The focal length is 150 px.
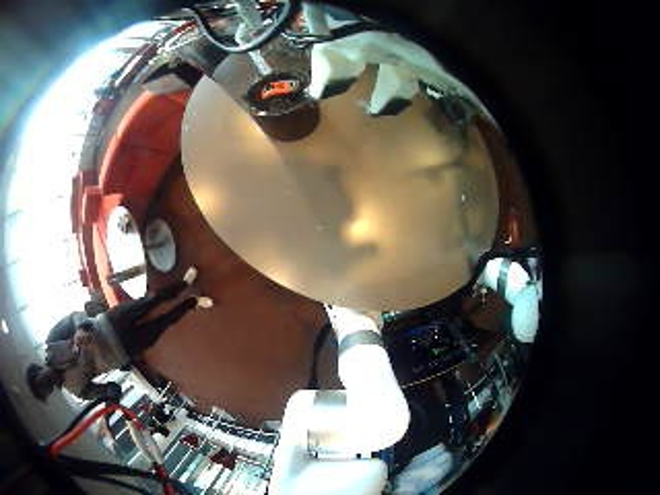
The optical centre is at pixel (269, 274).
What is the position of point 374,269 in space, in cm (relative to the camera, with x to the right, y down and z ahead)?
(20.4, -1.1, 25.9)

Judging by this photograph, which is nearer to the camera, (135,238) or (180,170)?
(135,238)

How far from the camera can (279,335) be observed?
1302 mm

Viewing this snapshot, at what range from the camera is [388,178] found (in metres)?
0.199

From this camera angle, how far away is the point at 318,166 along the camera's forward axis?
0.235m

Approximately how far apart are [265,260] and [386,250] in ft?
0.799

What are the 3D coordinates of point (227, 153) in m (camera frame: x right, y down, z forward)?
(-0.087, -0.265, 0.277)

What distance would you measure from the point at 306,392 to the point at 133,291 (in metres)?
1.700

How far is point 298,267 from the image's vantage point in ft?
1.015

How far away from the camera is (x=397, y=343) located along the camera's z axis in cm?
36.2

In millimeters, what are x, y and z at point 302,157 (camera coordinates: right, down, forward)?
(64, -216, 238)

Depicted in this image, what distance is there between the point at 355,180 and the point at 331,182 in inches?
1.78

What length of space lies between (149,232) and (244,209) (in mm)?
1759

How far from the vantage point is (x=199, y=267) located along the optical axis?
1.366m

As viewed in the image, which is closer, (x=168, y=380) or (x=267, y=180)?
(x=267, y=180)

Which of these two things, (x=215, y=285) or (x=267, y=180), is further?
(x=215, y=285)

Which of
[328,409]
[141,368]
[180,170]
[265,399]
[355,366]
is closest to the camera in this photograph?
[328,409]

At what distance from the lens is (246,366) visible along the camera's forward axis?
1582mm

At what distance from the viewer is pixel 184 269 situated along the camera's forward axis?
1.445 meters

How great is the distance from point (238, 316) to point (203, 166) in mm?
1264

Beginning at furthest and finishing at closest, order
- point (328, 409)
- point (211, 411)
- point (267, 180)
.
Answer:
1. point (211, 411)
2. point (267, 180)
3. point (328, 409)

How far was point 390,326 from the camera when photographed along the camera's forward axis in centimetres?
35.7

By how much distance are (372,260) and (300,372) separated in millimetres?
1515
